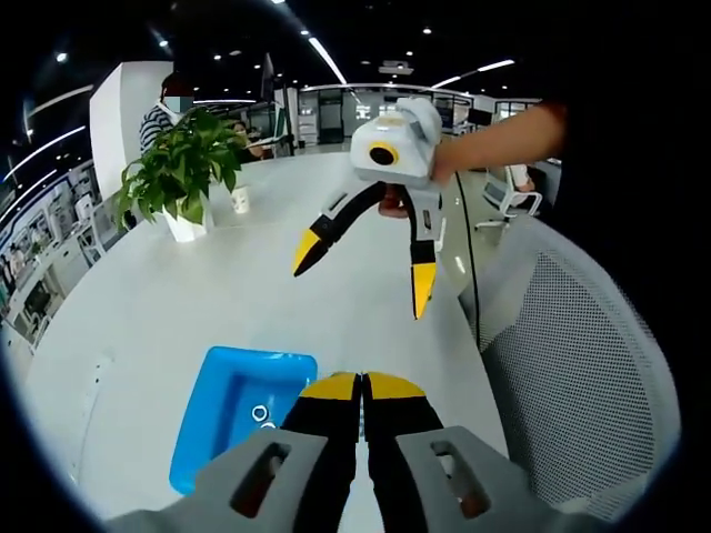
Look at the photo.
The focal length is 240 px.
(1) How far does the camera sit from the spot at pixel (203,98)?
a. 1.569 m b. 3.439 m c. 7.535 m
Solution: b
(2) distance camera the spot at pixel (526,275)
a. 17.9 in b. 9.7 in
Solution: b
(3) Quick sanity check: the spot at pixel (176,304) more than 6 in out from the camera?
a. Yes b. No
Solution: a
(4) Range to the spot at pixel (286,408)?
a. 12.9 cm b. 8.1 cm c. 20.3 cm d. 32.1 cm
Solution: c
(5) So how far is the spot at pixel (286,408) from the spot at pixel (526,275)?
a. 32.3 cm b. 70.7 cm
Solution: a
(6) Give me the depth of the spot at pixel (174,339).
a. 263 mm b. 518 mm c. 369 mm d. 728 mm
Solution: a
